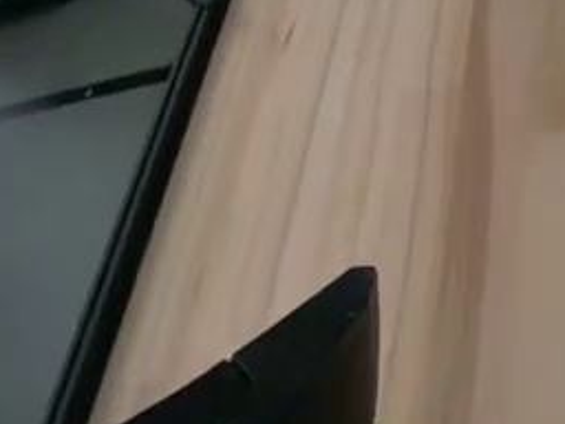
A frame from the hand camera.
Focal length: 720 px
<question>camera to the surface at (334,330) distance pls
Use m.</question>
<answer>0.084 m</answer>
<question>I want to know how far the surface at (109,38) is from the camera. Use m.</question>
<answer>2.701 m</answer>
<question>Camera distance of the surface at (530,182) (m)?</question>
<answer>0.387 m</answer>
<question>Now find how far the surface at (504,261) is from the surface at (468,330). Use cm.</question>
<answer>4.2 cm</answer>
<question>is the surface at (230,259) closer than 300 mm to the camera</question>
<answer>no</answer>
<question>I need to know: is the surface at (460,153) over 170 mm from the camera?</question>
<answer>yes</answer>
